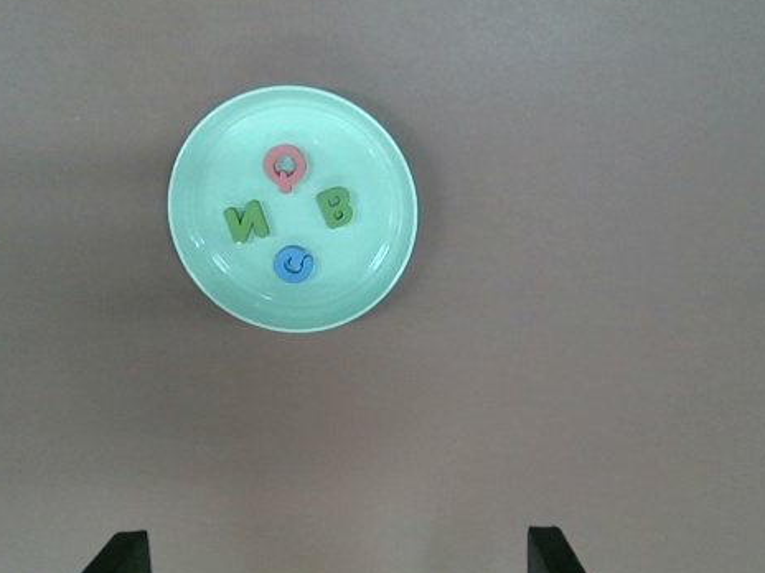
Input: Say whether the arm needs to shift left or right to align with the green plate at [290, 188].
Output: left
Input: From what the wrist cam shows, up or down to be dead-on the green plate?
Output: up
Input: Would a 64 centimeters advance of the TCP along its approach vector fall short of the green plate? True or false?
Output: False.
